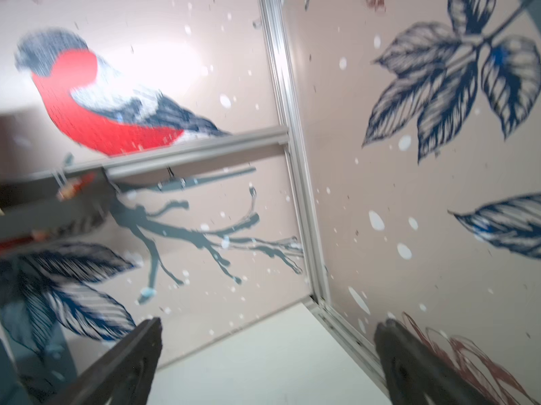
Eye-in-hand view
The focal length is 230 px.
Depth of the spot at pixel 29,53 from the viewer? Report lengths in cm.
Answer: The spot at pixel 29,53 sits about 40.6 centimeters away.
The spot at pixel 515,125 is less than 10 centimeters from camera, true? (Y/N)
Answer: N
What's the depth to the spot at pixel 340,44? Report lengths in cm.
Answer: It's about 38.5 centimeters away.
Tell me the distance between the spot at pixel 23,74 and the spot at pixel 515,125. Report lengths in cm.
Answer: Roughly 72.7 centimeters.
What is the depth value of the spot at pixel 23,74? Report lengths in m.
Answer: Close to 0.404 meters.
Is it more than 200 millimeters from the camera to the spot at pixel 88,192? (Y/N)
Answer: Y
